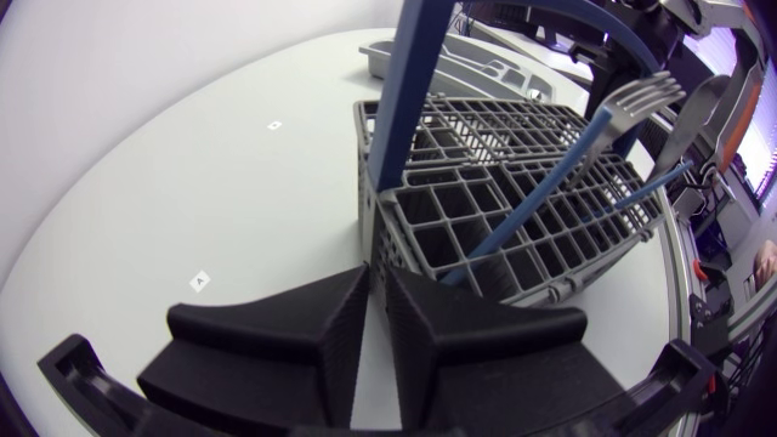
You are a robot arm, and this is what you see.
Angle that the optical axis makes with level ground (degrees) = 52°
